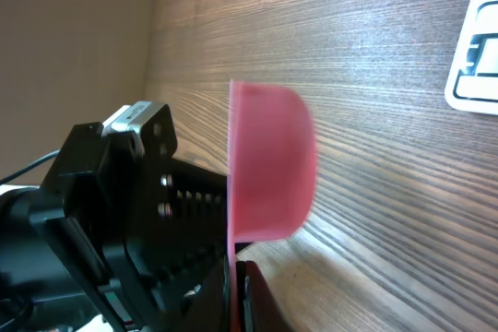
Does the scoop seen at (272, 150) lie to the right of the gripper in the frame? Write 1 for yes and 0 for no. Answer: 1
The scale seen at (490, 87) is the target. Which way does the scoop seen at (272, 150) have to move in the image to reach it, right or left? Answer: Right
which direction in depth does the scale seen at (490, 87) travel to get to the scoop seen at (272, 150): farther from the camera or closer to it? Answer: Closer
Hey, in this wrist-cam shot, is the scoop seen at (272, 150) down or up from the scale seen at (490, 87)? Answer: Down
